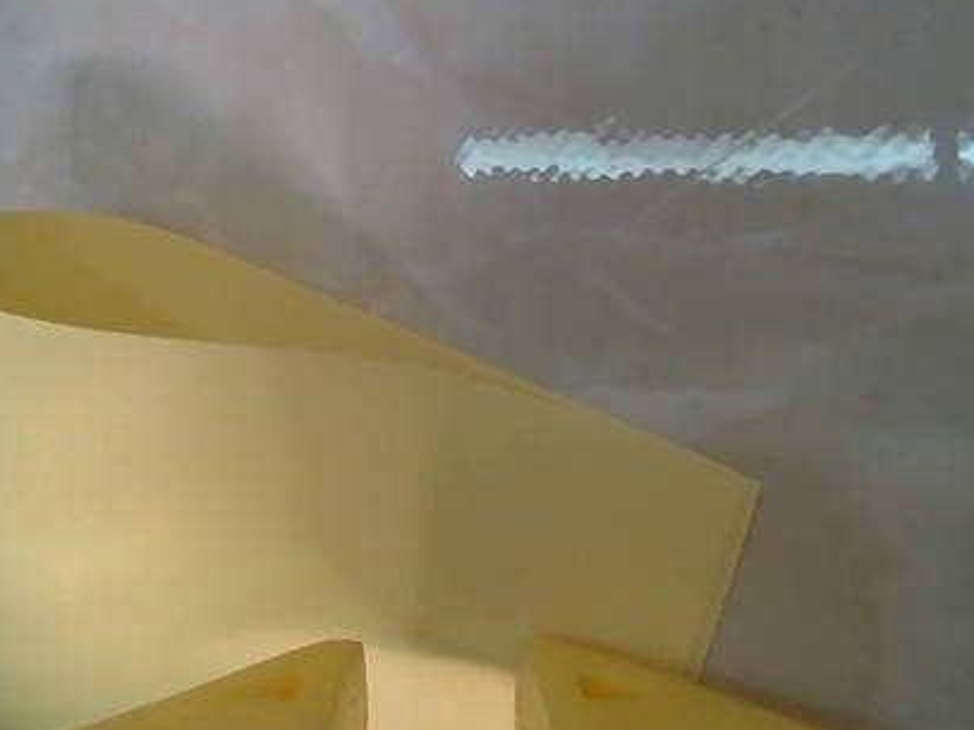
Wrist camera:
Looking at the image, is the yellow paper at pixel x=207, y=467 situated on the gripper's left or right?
left
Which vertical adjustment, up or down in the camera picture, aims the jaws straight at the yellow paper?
up
